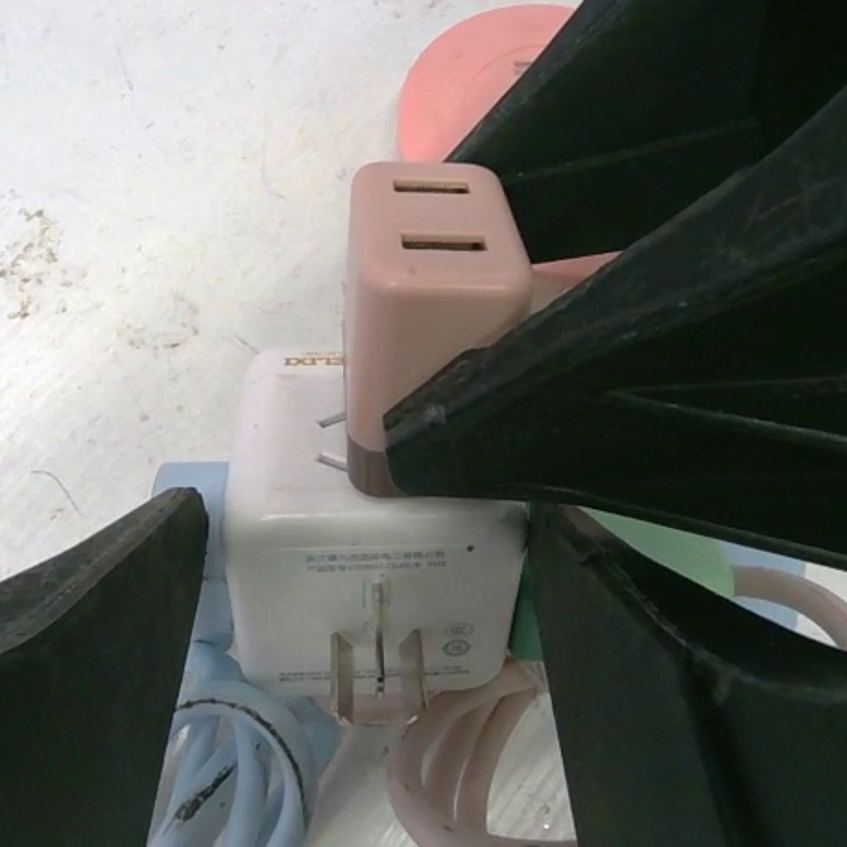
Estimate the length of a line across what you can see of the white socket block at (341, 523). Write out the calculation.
Physical span ≈ 5.2 cm
Edges: (224, 523), (524, 523)
Apparent span = 524 − 224 = 300 px
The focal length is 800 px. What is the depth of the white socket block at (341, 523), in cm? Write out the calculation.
Distance = focal length × physical span ÷ apparent span = 800 × 5.2 ÷ 300 = 13.9 cm
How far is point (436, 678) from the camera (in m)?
0.158
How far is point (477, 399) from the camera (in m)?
0.108
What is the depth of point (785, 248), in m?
0.076
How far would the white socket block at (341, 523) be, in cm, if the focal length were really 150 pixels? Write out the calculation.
Distance = focal length × physical span ÷ apparent span = 150 × 5.2 ÷ 300 = 2.6 cm
